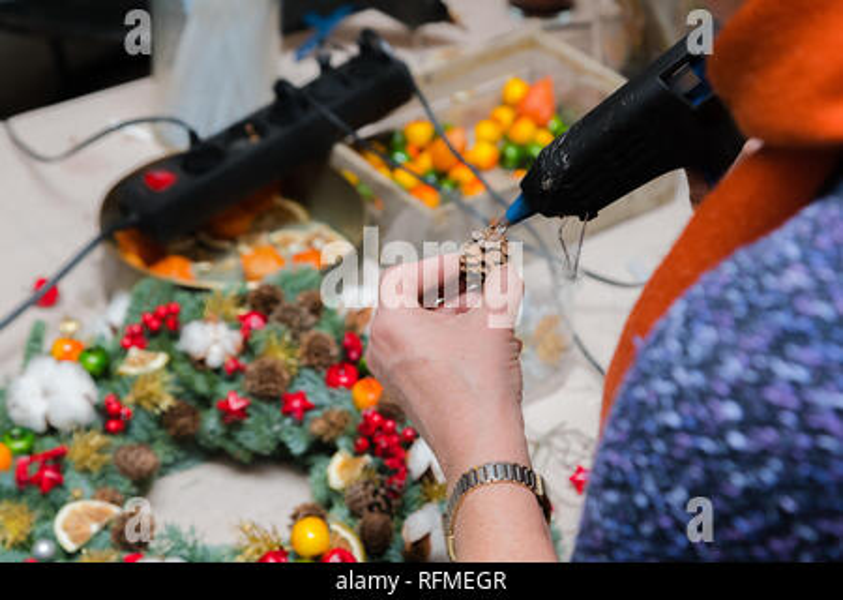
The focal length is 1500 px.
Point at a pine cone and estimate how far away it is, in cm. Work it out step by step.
Position in the image: (484, 254)
Opposite edges: (461, 276), (502, 233)
Span in pixels = sqrt((502 - 461)^2 + (276 - 233)^2) = 59 px
Real span: about 3.7 cm
Depth = focal length * real span / span in pixels = 1500 * 3.7 / 59 = 94.1 cm
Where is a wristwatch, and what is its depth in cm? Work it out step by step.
Position in the image: (486, 480)
Opposite edges: (443, 518), (536, 473)
Span in pixels = sqrt((536 - 443)^2 + (518 - 473)^2) = 103 px
Real span: about 5.7 cm
Depth = focal length * real span / span in pixels = 1500 * 5.7 / 103 = 83.0 cm
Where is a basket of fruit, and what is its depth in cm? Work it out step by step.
Position in the image: (482, 132)
Opposite edges: (358, 188), (621, 79)
Span in pixels = sqrt((621 - 358)^2 + (188 - 79)^2) = 285 px
Real span: about 28.5 cm
Depth = focal length * real span / span in pixels = 1500 * 28.5 / 285 = 150.0 cm
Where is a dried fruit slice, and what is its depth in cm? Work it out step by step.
Position in the image: (81, 522)
Opposite edges: (57, 537), (113, 505)
Span in pixels = sqrt((113 - 57)^2 + (537 - 505)^2) = 64 px
Real span: about 4.7 cm
Depth = focal length * real span / span in pixels = 1500 * 4.7 / 64 = 110.2 cm
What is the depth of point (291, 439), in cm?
115.6
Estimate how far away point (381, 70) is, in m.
1.45
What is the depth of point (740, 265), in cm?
69.6
